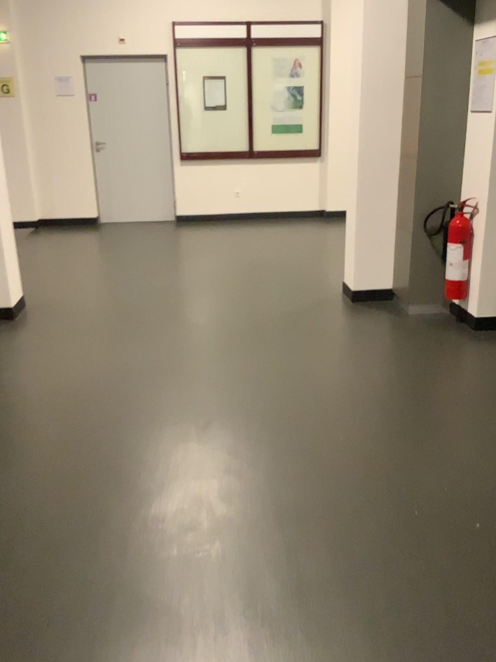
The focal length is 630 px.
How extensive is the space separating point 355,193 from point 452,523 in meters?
2.83

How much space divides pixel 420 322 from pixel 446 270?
398mm

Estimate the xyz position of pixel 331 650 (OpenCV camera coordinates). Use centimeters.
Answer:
(23, 88, 178)

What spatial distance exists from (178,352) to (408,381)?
1385 millimetres

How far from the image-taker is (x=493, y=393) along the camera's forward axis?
3.26 m

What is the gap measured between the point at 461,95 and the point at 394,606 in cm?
322

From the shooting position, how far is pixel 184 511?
7.84 feet

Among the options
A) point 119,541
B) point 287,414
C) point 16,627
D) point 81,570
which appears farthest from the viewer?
point 287,414

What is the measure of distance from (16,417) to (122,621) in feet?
5.00

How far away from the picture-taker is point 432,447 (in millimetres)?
2770

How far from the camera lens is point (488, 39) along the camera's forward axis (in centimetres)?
375

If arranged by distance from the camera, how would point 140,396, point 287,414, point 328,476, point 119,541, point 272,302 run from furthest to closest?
point 272,302 → point 140,396 → point 287,414 → point 328,476 → point 119,541

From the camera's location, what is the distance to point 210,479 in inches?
102

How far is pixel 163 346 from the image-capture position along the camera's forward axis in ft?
13.1

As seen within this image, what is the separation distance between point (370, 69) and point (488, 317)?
1848mm

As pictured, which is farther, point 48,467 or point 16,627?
point 48,467

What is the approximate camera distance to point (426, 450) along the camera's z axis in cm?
275

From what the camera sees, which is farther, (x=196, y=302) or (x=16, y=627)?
(x=196, y=302)

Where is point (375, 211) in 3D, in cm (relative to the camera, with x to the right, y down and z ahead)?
(92, -86, 448)

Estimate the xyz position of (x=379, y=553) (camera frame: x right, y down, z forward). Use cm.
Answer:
(44, 74, 213)

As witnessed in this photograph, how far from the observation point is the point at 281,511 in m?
2.37

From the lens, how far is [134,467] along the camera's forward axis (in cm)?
268
